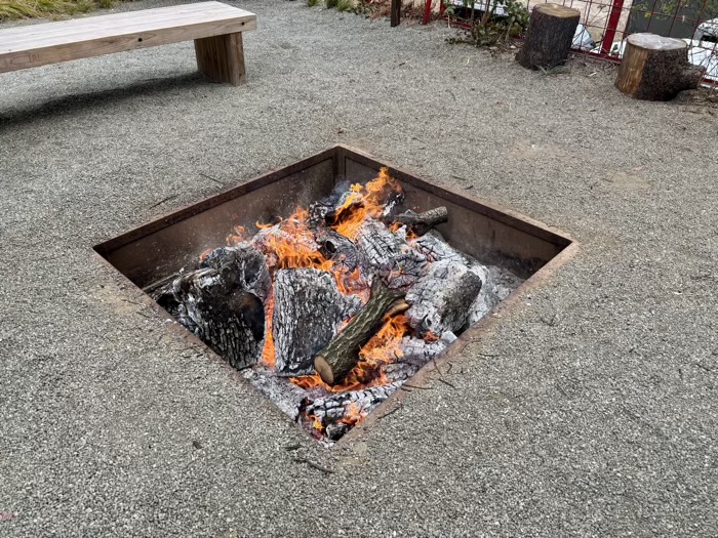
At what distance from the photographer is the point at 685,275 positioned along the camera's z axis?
2662mm

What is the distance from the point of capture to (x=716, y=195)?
10.9ft

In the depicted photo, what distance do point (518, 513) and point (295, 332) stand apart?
1.26 metres

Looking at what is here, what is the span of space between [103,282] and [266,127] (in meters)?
2.08

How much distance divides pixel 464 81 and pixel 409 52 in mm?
1068

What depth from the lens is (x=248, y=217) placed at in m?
3.46

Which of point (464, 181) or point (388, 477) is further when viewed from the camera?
point (464, 181)

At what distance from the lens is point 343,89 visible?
5016mm

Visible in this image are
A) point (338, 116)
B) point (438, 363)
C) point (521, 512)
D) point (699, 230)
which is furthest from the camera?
point (338, 116)

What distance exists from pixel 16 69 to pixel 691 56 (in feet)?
19.6

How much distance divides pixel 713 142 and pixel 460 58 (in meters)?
2.65

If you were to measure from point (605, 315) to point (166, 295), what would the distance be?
6.95ft

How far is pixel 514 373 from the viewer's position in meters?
2.11

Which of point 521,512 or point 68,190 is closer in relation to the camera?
point 521,512

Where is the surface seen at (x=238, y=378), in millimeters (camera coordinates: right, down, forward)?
(-456, 415, 2098)

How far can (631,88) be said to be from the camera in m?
4.75

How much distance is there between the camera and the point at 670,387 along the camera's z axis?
2064 mm

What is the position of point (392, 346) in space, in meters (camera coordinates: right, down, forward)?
(0.15, 0.36, 2.54)

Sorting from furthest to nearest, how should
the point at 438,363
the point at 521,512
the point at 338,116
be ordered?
the point at 338,116, the point at 438,363, the point at 521,512

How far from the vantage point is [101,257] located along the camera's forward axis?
276 cm

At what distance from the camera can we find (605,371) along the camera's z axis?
7.00ft

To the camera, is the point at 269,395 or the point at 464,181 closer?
the point at 269,395

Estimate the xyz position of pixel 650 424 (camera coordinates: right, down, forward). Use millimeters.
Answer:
(1008, 539, 1917)
